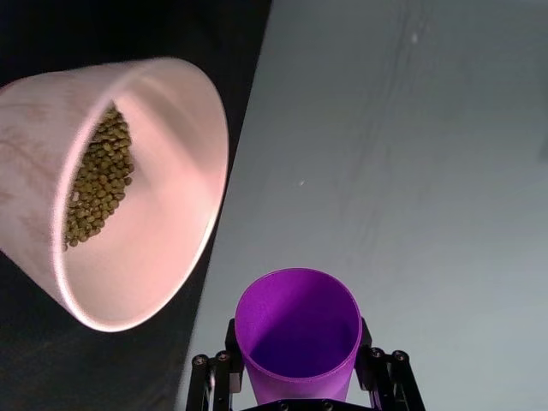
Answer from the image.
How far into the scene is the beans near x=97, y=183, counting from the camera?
The beans near x=97, y=183 sits 20.0 cm from the camera.
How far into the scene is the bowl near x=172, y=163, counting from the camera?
The bowl near x=172, y=163 sits 22.4 cm from the camera.
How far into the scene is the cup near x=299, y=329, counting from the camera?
The cup near x=299, y=329 sits 16.7 cm from the camera.
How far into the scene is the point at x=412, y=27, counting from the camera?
The point at x=412, y=27 sits 63.4 cm from the camera.
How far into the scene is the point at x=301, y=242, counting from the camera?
The point at x=301, y=242 sits 71.7 cm from the camera.
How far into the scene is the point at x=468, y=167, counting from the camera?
The point at x=468, y=167 sits 63.0 cm from the camera.
